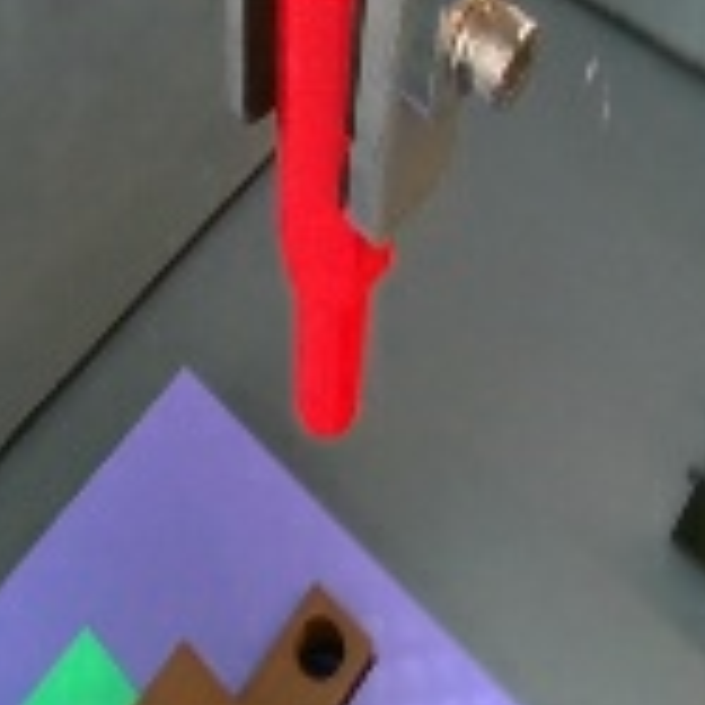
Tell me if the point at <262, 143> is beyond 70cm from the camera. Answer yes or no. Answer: no
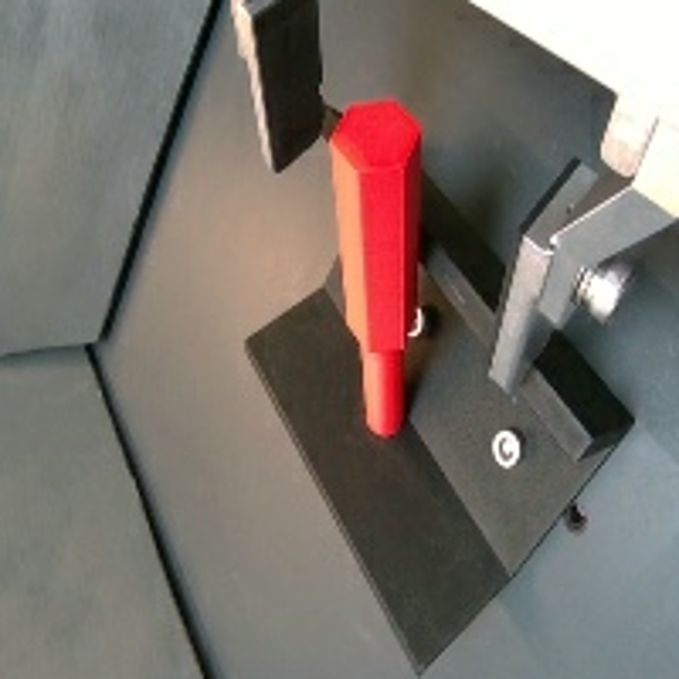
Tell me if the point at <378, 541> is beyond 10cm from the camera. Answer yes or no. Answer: yes
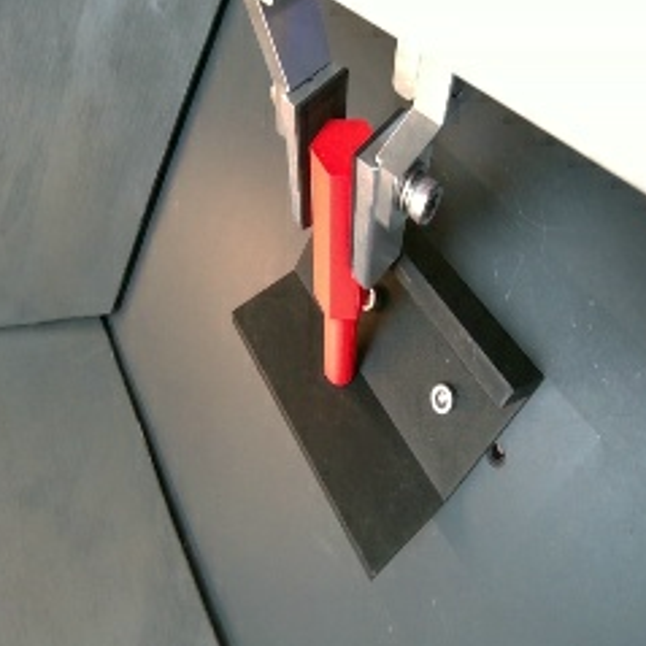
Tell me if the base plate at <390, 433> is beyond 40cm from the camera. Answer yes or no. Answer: no
